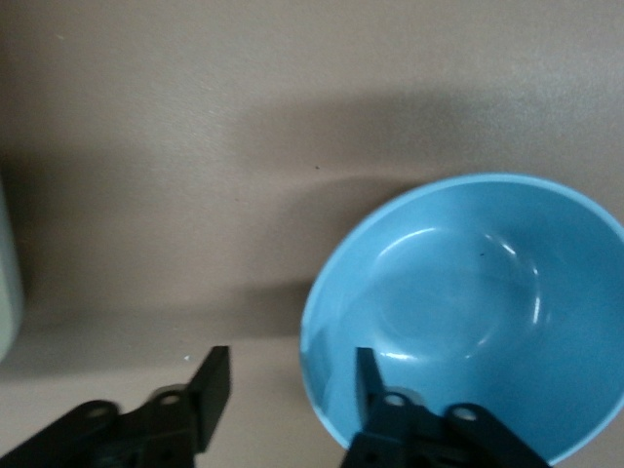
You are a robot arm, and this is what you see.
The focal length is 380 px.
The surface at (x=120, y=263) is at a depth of 187 millimetres.
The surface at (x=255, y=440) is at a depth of 215 millimetres.
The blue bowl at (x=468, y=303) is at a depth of 189 millimetres.
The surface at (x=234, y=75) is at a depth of 166 millimetres.
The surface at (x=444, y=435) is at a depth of 105 millimetres.
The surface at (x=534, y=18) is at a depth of 163 millimetres.
